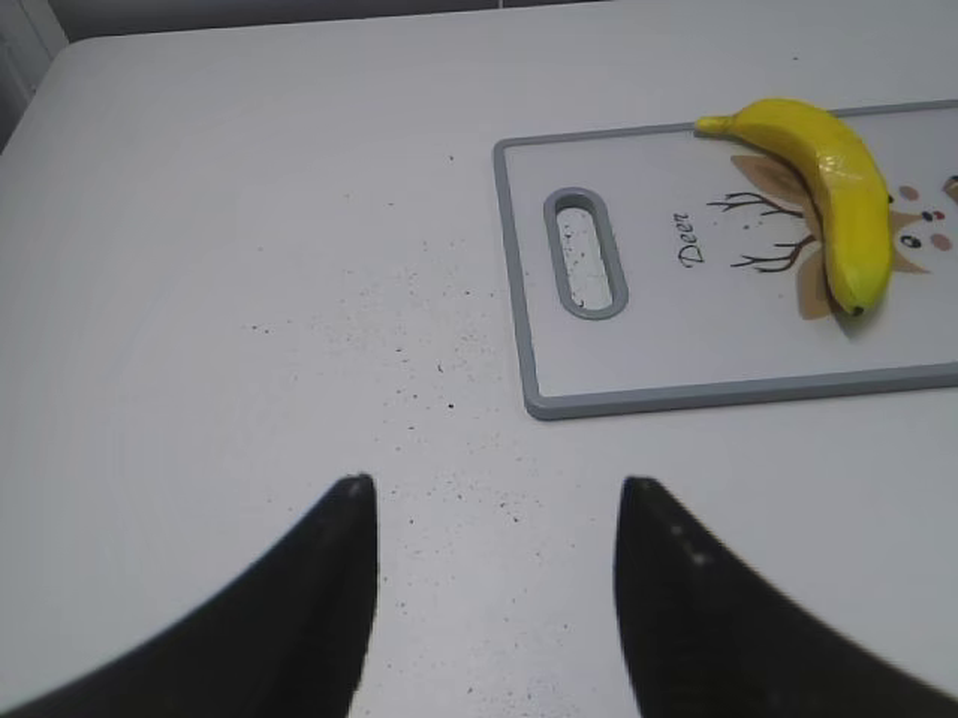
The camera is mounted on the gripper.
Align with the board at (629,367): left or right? Right.
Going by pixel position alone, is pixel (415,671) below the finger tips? Yes.
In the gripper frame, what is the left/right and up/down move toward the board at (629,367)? 7.5 cm right and 8.2 cm down.
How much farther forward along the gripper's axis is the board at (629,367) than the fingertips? 26.7 cm.
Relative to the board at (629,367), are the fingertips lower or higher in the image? Lower.
